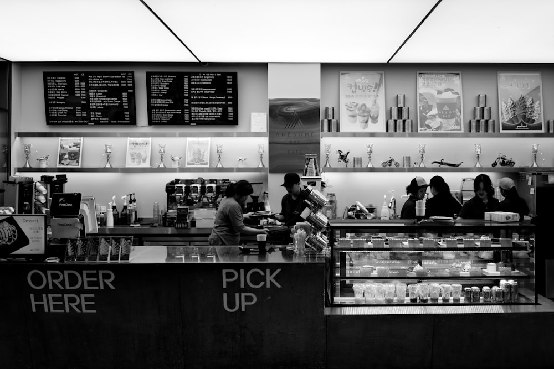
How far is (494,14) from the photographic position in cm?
394

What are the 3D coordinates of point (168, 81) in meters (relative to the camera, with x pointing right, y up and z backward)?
(-1.45, 1.38, -5.91)

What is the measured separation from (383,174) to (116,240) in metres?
4.05

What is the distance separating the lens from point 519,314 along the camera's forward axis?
3.03m

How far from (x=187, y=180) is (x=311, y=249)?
294 centimetres

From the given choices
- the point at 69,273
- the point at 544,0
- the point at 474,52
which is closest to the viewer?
the point at 69,273

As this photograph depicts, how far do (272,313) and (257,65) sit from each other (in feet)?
12.9

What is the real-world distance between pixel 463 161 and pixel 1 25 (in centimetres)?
566

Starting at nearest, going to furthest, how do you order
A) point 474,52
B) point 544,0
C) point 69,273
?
point 69,273 < point 544,0 < point 474,52

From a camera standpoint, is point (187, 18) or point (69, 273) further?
point (187, 18)

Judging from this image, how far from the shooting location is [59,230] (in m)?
3.22

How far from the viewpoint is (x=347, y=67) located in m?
6.00

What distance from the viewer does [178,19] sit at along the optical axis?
4102 mm

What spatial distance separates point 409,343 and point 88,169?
4.63 m

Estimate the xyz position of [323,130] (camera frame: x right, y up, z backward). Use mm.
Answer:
(615, 714, -5883)

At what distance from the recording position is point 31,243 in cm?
306

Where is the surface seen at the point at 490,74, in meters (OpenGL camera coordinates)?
(2.91, 1.50, -6.04)

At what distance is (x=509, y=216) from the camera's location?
10.8ft

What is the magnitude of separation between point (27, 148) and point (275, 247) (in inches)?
169

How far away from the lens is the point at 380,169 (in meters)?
5.80

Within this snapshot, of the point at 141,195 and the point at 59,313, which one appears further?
the point at 141,195

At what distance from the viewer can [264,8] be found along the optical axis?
3.86m

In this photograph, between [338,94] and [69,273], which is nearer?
[69,273]
